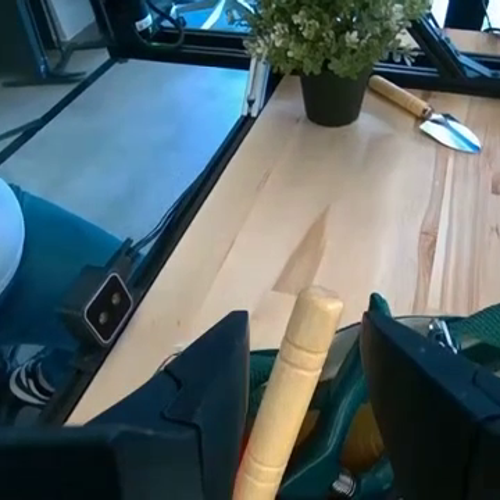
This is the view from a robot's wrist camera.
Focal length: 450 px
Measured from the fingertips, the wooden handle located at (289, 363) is 0.05 meters away.
